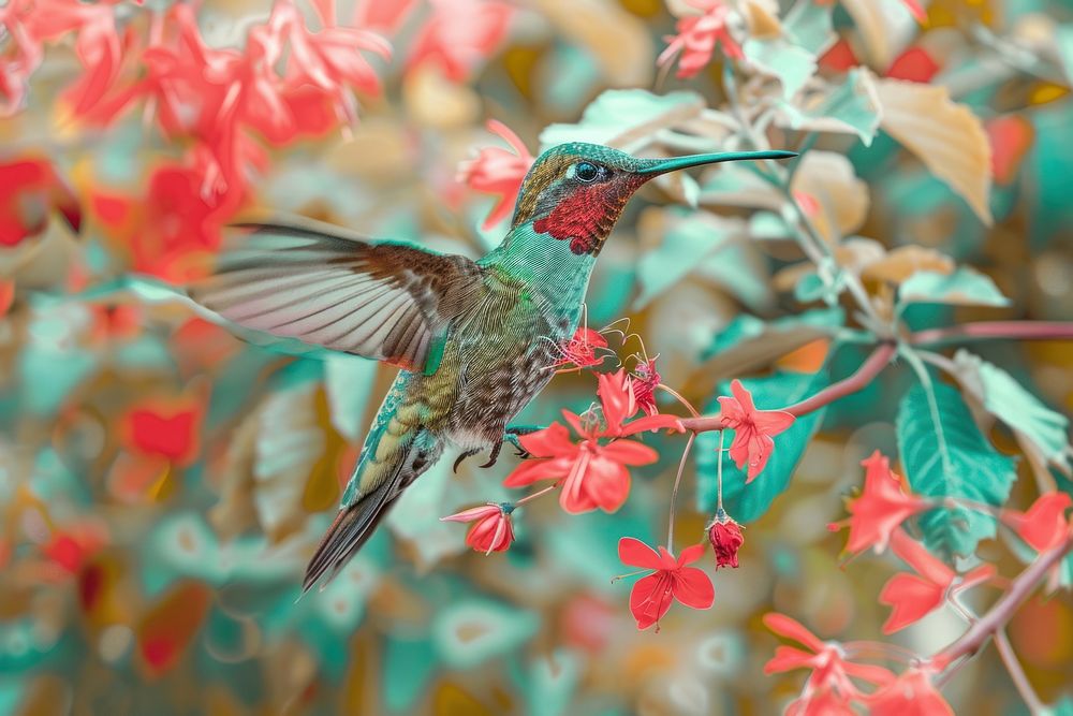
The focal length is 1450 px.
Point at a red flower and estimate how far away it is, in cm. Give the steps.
Pixel: (591, 456)
Edge pixels: (508, 486), (673, 415)
Span in the image = √((673 - 508)² + (486 - 415)²) = 180 px
True span ≈ 2.9 cm
Distance = focal length · true span / span in the image = 1450 · 2.9 / 180 = 23.4 cm
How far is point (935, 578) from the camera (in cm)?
28.7
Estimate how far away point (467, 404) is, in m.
0.248
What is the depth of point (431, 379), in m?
0.253
